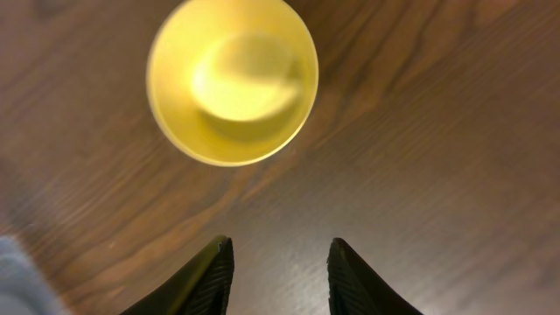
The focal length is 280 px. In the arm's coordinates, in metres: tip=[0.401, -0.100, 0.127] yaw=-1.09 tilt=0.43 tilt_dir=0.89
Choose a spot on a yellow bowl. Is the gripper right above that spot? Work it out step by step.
Yellow bowl: at (230, 118)
Spot straight below the gripper: (308, 194)
Error right in the image: about -0.065 m
Error up in the image: about 0.062 m
Image right, in the arm's axes = (cos(yaw), sin(yaw)) = (cos(-1.09), sin(-1.09)) = (0.462, -0.887)
Image up, in the arm's axes = (-sin(yaw), cos(yaw)) = (0.887, 0.462)
Move = error right * image right + error up * image up = -0.065 * (0.462, -0.887) + 0.062 * (0.887, 0.462) = (0.025, 0.086) m
New position = tip + move = (0.401, -0.100) + (0.025, 0.086) = (0.426, -0.014) m
Length of the move = sqrt(0.025^2 + 0.086^2) = 0.090 m
Lined up (within 0.02 m)? 0.090 >= 0.02, so no
